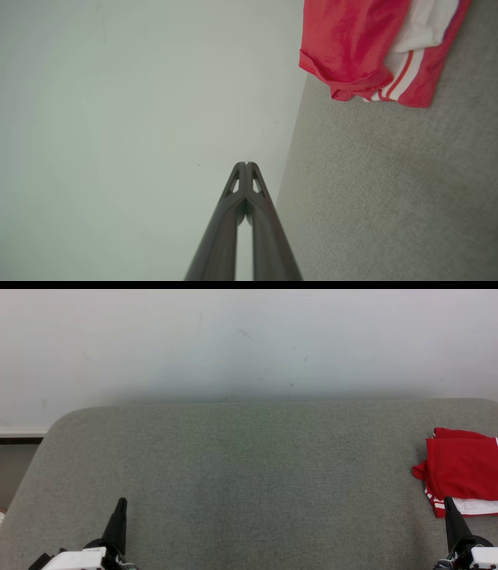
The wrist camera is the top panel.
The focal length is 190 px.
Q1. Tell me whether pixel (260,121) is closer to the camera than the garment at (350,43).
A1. no

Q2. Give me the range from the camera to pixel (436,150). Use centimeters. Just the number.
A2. 11.3

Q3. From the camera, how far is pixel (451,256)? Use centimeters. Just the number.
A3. 10.2

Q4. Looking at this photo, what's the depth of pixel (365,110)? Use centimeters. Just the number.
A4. 16.7

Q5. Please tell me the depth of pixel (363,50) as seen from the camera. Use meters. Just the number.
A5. 0.134

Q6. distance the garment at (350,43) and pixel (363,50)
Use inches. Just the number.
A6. 0.5

